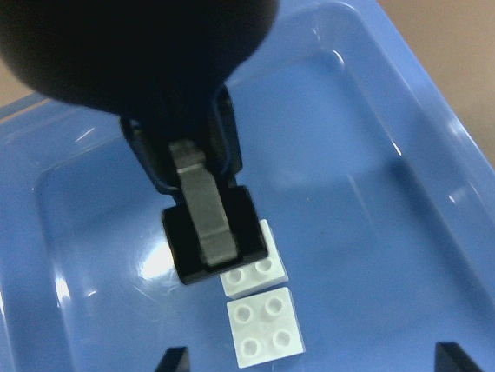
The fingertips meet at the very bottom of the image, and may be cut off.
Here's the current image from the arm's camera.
Q: What horizontal-and-vertical displacement aligns the gripper with the block at pixel column 263, row 319?
A) 0.8 inches to the right and 0.1 inches up
B) 0.8 inches to the left and 0.1 inches up
A: B
Q: In gripper-forward terms, how far away is the block at pixel column 263, row 319 from the tips?
A) 1.3 inches
B) 2.4 inches
A: A
